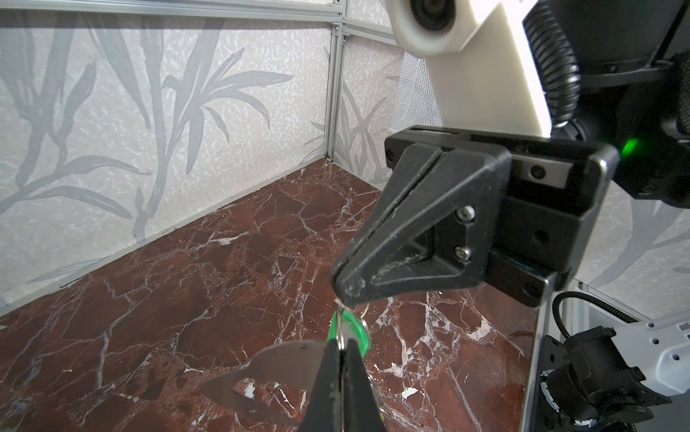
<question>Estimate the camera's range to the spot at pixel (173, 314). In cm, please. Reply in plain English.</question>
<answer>The spot at pixel (173, 314) has a depth from the camera of 41.8 cm.</answer>
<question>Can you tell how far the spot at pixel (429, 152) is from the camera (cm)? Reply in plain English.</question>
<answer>The distance from the camera to the spot at pixel (429, 152) comes out to 11.8 cm.</answer>
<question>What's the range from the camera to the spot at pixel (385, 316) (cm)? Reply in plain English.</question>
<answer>The estimated depth of the spot at pixel (385, 316) from the camera is 46.6 cm.</answer>
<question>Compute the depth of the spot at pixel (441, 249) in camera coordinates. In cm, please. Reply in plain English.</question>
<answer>The distance from the camera to the spot at pixel (441, 249) comes out to 12.7 cm.</answer>
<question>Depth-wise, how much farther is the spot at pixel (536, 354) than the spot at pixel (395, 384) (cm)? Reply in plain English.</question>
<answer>The front-to-back separation from the spot at pixel (395, 384) back to the spot at pixel (536, 354) is 6.1 cm.</answer>
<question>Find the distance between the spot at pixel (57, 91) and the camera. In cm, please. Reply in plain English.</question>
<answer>The camera is separated from the spot at pixel (57, 91) by 35.5 cm.</answer>
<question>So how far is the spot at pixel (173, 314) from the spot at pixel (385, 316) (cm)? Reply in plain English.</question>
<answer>As the crow flies, the spot at pixel (173, 314) to the spot at pixel (385, 316) is 37.7 cm.</answer>
